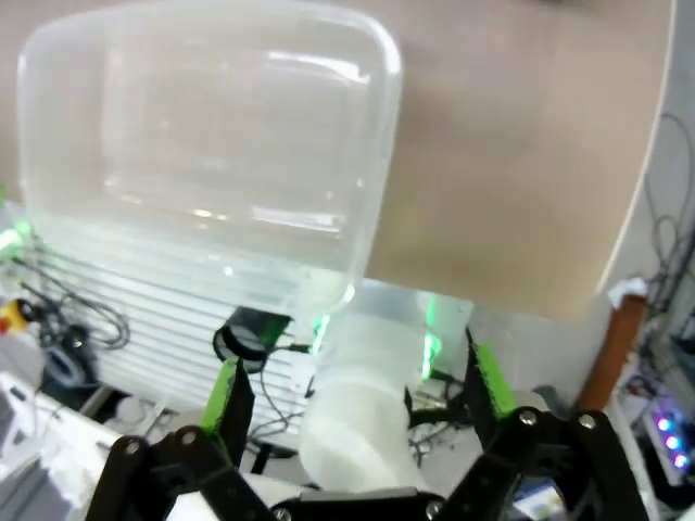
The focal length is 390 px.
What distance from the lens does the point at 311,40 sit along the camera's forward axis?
284mm

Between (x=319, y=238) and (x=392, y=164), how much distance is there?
9.6 cm

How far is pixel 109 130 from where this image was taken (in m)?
0.349

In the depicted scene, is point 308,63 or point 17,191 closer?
point 308,63

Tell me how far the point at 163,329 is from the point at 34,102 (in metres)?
0.444

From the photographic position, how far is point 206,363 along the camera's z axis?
665 millimetres

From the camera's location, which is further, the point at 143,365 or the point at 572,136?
the point at 143,365

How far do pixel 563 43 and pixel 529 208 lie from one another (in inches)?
5.70

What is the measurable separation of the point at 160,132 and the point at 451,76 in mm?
272

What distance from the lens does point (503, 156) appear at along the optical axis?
299 millimetres

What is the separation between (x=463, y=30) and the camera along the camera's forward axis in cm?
26.0

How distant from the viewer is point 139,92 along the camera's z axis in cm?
32.6

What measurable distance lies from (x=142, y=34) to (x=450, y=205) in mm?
334

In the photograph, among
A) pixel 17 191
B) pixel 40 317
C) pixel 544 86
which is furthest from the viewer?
pixel 40 317

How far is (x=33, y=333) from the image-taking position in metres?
0.749

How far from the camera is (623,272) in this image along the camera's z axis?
1.228 meters

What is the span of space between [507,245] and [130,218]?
38.8cm

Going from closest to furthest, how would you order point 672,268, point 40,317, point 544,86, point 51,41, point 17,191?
1. point 544,86
2. point 51,41
3. point 17,191
4. point 40,317
5. point 672,268

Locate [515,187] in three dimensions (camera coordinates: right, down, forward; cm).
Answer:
(14.0, -6.8, 30.7)

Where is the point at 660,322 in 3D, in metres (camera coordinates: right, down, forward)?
(1.252, 0.218, 1.222)

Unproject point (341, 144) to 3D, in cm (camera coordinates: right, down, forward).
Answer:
(-0.5, -10.3, 32.0)

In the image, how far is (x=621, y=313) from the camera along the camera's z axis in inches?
49.62

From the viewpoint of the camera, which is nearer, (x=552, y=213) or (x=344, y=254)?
(x=552, y=213)
